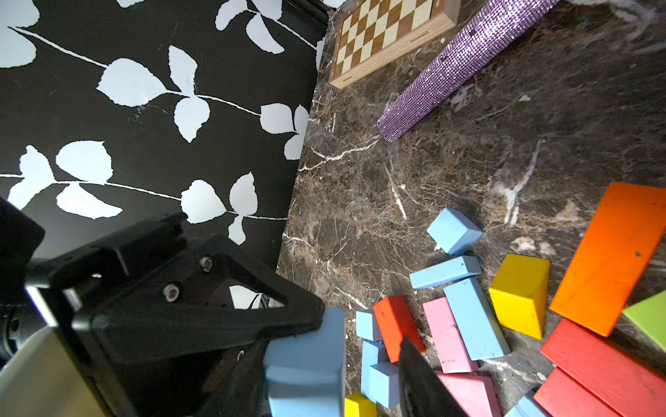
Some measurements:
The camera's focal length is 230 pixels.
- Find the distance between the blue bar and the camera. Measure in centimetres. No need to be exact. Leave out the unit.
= 8
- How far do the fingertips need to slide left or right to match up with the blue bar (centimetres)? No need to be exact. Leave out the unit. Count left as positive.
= 1
